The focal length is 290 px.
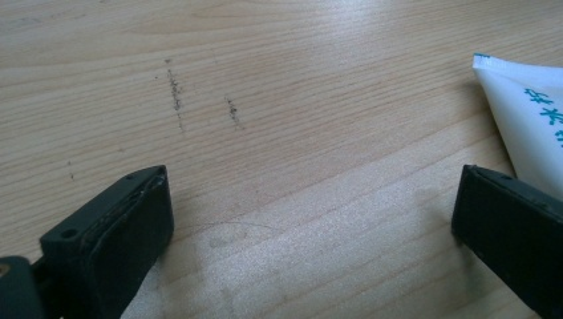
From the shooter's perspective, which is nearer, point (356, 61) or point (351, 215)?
point (351, 215)

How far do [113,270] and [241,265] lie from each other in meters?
0.040

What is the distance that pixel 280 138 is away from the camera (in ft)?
0.366

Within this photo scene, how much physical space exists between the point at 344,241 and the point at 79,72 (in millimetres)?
133

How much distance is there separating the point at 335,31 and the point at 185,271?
0.121 meters

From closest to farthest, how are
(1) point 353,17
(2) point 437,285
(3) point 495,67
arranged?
(2) point 437,285
(3) point 495,67
(1) point 353,17

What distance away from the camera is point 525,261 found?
6.4cm

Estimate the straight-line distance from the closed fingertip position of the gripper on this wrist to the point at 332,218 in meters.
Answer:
0.022

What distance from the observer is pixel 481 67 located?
112 mm

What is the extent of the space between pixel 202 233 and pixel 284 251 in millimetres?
28

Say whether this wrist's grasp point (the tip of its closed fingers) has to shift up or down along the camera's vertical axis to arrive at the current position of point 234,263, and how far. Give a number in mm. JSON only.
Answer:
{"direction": "down", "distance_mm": 26}

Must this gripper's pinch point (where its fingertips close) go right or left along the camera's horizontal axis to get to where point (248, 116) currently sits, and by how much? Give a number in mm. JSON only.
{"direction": "left", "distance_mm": 23}

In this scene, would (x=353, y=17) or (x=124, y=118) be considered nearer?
(x=124, y=118)

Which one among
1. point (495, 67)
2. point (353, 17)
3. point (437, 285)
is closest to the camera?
point (437, 285)

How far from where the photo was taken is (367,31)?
0.450 ft

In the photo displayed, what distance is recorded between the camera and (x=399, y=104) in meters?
0.118

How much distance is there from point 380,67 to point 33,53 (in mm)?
159

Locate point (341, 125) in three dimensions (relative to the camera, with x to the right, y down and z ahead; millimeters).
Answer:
(24, -13, 114)

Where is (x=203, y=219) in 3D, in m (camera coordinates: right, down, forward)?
(-0.026, 0.020, 0.098)

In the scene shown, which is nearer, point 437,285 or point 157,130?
point 437,285

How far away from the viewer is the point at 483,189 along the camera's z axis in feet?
0.238

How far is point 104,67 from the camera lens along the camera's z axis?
0.129 meters

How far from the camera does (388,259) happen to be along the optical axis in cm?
9.1

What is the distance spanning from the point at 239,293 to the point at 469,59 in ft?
0.447

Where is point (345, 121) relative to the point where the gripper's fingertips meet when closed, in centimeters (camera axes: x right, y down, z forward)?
(1.6, -2.3, 0.1)

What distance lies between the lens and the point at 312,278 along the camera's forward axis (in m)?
0.089

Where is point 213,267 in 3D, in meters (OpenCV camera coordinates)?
(-0.022, 0.034, 0.091)
